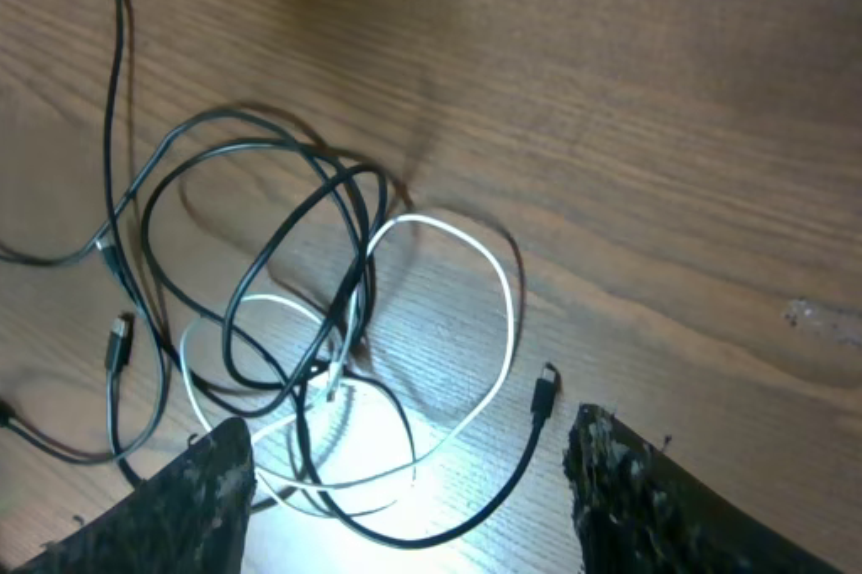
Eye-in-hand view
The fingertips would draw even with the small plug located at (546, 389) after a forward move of 18.1 centimetres.
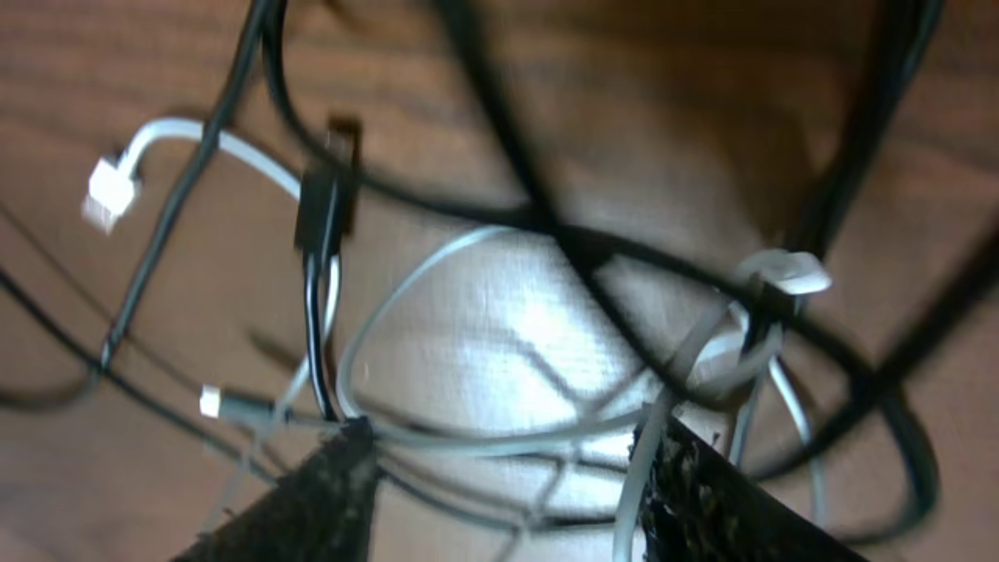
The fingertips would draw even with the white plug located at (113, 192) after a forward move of 11.0 centimetres.
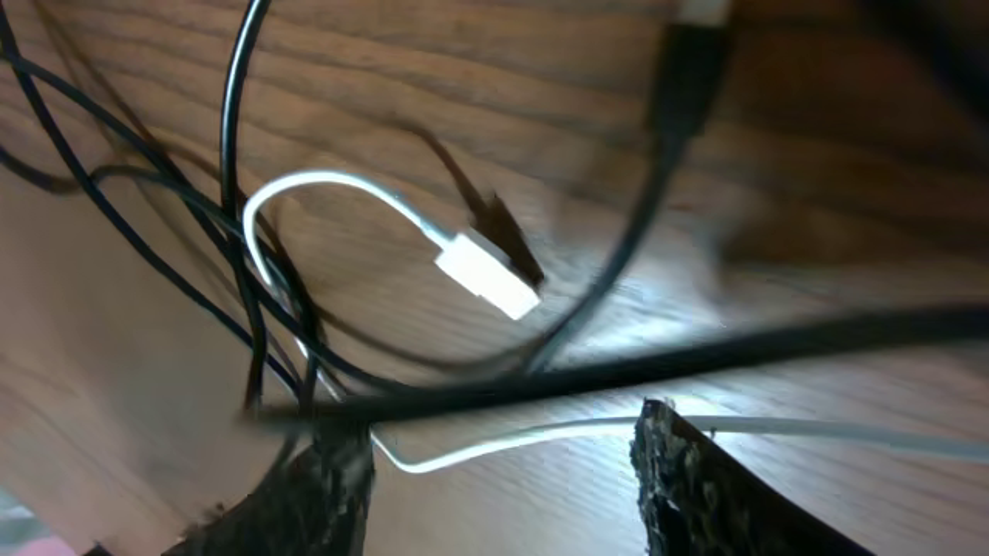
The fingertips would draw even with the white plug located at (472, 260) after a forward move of 4.8 centimetres.
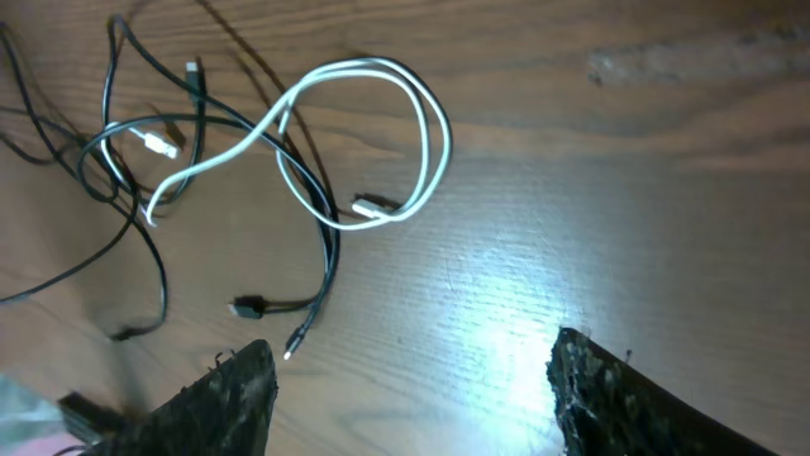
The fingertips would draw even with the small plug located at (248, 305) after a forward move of 22.3 centimetres.
